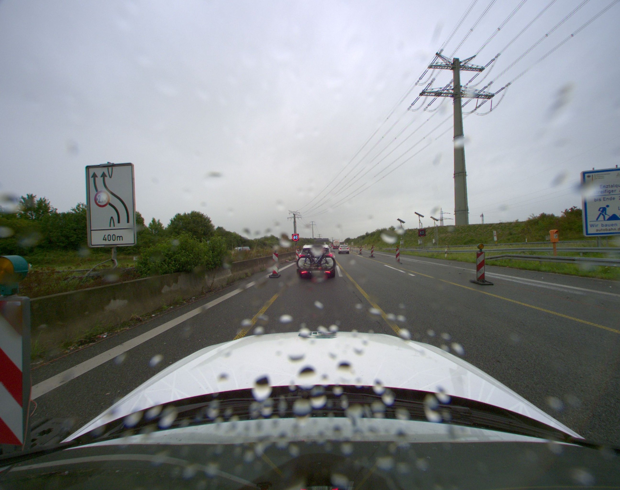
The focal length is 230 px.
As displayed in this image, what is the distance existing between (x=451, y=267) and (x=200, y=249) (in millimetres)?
14068

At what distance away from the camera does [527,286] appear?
25.6 ft

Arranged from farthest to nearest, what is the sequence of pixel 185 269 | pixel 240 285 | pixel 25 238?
pixel 25 238, pixel 240 285, pixel 185 269

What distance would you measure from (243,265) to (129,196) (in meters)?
6.31

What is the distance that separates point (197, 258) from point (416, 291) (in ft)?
23.3

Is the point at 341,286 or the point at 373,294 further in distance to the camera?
the point at 341,286

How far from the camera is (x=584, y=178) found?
15.0m

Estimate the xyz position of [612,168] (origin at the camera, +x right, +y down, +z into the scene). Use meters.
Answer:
(18.76, -4.67, 14.60)

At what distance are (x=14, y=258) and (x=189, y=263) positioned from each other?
5293 centimetres

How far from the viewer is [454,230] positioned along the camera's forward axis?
60988 mm

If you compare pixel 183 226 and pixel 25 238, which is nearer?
pixel 25 238

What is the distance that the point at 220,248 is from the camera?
28.6ft

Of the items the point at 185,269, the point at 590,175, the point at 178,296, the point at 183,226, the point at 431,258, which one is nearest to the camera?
the point at 178,296

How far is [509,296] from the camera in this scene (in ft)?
21.5

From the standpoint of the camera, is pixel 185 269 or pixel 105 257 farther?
pixel 105 257

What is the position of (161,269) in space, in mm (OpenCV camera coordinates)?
(-4000, 672, 6081)

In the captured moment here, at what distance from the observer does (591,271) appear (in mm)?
10073

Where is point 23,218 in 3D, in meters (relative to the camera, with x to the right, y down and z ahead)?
(-52.88, -4.57, 42.21)

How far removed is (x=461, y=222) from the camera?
7307cm

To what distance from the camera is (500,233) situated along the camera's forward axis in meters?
51.1

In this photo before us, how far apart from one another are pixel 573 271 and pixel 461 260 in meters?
8.81

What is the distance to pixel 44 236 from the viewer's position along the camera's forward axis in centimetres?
4308

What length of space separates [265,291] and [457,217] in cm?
8235
